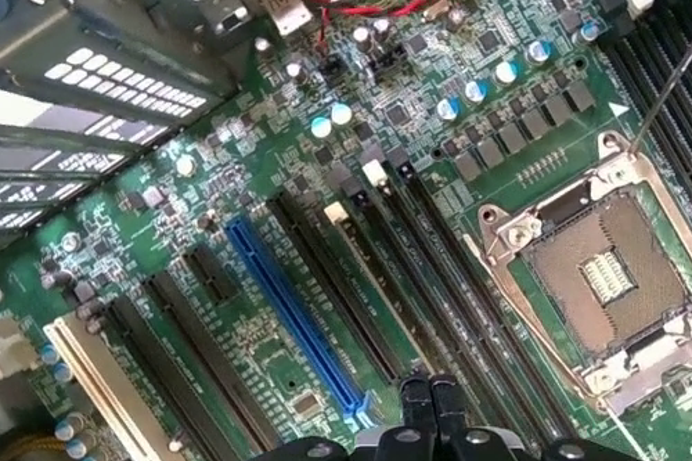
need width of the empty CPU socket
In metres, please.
0.049
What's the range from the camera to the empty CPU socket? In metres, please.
0.222
